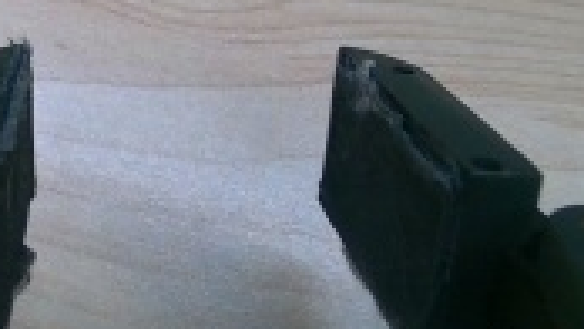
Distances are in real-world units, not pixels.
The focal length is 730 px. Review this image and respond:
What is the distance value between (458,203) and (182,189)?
7.0cm

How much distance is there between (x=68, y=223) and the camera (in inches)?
5.17

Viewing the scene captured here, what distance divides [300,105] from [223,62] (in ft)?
0.059

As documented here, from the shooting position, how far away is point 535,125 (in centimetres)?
15.2

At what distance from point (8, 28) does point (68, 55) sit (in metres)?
0.016

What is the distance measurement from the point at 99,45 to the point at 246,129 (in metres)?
0.036

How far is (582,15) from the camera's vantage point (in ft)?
0.542

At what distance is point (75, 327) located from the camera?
0.124 meters

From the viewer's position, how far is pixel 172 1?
155 mm

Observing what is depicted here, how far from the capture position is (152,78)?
0.146 meters

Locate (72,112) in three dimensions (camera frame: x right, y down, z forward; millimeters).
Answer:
(-44, -10, 141)

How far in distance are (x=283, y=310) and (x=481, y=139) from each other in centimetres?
5.9

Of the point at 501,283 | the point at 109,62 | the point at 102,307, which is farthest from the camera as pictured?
the point at 109,62

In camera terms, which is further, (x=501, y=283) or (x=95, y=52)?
(x=95, y=52)

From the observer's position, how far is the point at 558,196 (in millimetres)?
147

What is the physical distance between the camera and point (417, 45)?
157 mm

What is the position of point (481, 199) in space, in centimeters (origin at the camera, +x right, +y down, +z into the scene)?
(1.8, 0.3, 7.8)

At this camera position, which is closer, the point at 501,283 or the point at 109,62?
the point at 501,283

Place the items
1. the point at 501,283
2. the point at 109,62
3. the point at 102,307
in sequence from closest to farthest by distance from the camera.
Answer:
the point at 501,283
the point at 102,307
the point at 109,62

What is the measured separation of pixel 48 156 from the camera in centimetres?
13.6

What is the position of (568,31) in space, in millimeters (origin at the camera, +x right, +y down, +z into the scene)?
(55, -28, 163)

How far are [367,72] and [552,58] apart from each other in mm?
75
